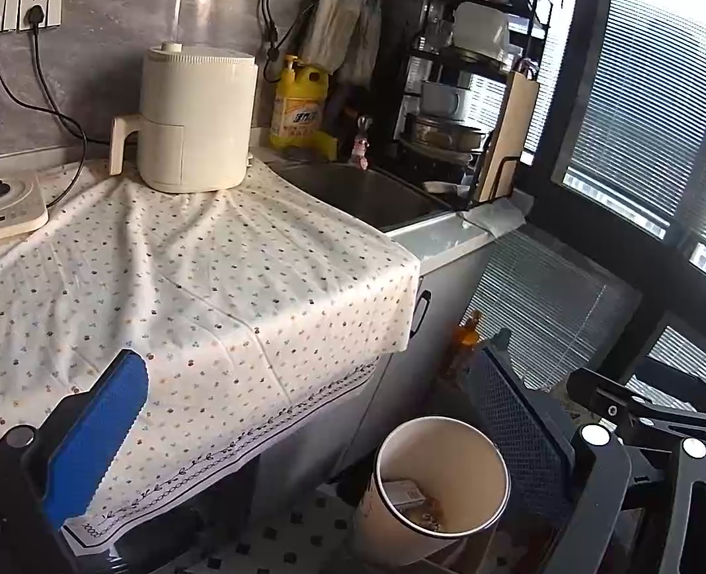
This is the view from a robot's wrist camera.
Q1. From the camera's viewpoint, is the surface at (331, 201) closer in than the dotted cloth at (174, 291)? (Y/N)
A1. N.

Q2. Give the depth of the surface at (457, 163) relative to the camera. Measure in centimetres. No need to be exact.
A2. 96 cm.

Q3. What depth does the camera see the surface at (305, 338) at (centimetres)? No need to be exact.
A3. 52 cm.

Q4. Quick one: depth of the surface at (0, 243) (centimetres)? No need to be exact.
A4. 42 cm.

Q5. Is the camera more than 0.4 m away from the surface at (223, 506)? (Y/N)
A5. Y.

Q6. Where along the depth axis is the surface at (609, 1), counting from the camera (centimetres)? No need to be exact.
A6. 65 cm.

